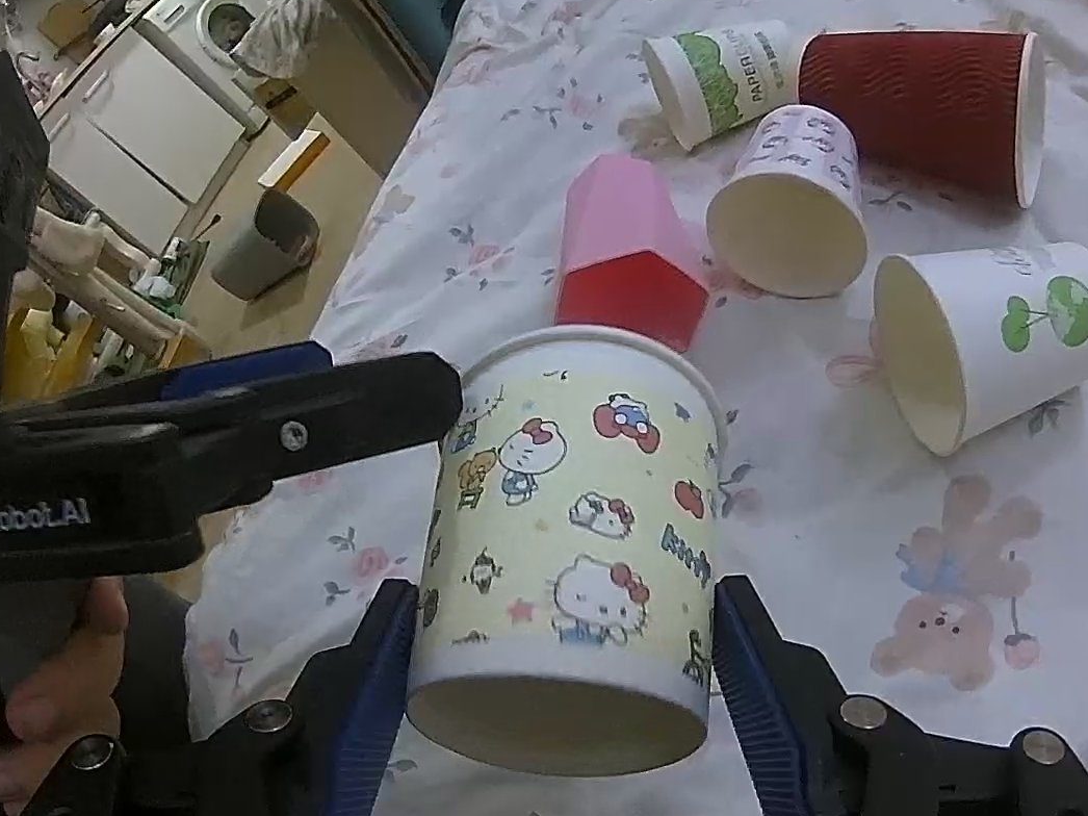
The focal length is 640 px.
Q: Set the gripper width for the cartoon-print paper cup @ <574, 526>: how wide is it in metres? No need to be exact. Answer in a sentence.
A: That'd be about 0.05 metres.
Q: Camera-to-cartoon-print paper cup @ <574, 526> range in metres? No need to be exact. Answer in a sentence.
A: I'd estimate 0.10 metres.
